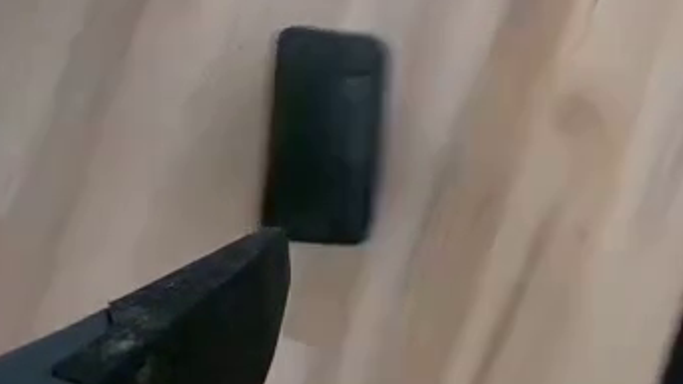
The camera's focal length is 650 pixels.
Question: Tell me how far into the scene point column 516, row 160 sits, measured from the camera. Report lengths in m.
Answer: about 0.264 m

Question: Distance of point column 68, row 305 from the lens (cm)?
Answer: about 25.3 cm

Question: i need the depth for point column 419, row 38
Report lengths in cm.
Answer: about 25.3 cm

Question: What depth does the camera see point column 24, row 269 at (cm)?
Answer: about 25.0 cm

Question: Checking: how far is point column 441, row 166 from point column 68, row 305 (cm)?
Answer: about 14.7 cm

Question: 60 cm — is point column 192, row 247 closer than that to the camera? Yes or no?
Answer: yes

